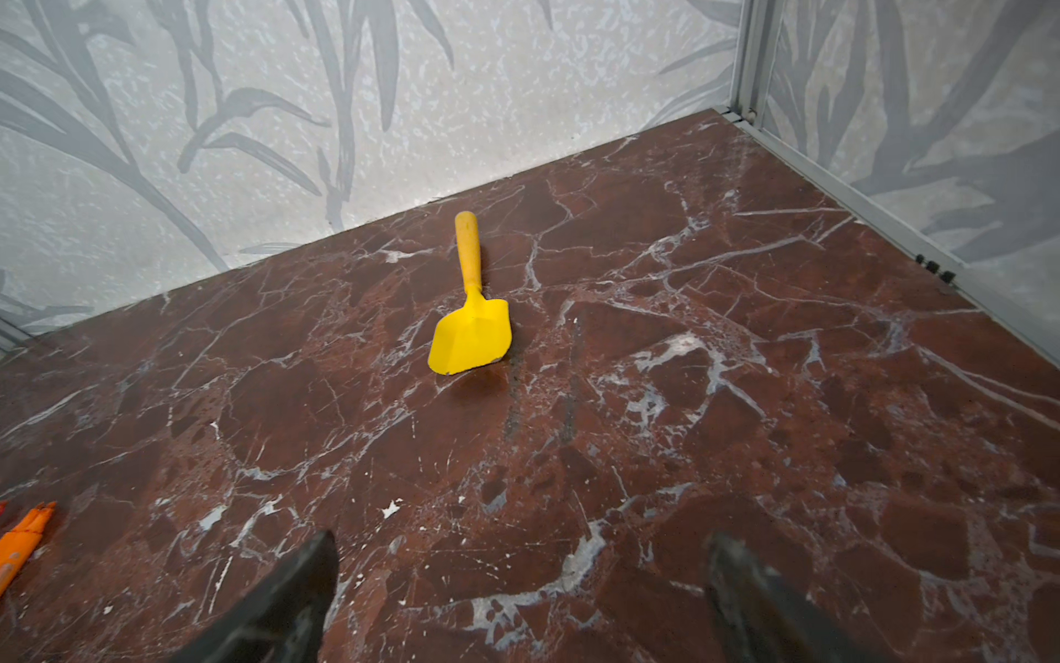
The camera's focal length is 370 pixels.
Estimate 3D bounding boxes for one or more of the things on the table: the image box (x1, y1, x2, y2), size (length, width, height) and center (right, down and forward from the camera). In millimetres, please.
1. yellow toy shovel: [428, 212, 512, 375], [177, 68, 29], [-50, -39, 355] mm

